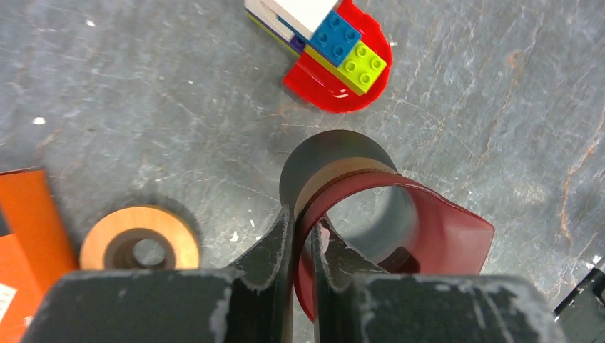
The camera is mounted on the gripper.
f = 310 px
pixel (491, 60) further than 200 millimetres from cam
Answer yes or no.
yes
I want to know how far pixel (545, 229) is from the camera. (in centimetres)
36.3 centimetres
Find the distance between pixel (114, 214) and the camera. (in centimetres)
26.8 centimetres
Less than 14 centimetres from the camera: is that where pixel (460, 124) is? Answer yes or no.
no
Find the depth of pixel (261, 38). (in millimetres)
293 millimetres
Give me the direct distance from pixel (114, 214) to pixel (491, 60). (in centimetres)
40.5 centimetres
